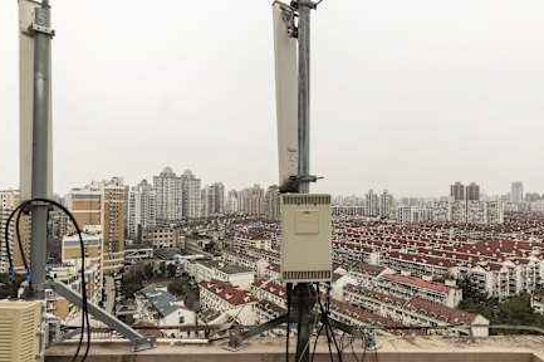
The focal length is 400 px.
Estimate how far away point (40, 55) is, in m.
1.866
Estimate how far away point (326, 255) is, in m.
1.859
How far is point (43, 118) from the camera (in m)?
1.874
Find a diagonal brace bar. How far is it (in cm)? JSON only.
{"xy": [103, 317], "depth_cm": 197.9}
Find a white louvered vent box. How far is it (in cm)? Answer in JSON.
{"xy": [4, 352], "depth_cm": 164.3}
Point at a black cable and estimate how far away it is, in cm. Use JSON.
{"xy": [83, 284], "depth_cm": 192.2}
